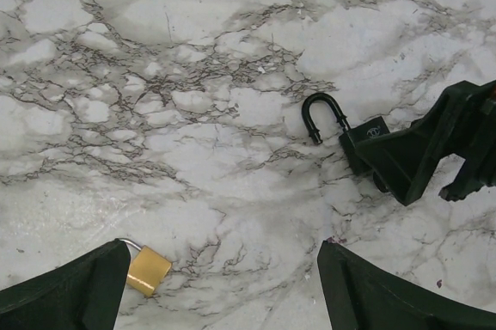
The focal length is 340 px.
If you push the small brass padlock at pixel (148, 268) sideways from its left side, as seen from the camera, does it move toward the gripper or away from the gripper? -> toward the gripper
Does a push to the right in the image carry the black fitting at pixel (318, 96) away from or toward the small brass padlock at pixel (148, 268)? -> away from
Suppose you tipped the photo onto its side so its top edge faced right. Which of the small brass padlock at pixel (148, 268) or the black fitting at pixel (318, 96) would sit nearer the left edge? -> the small brass padlock
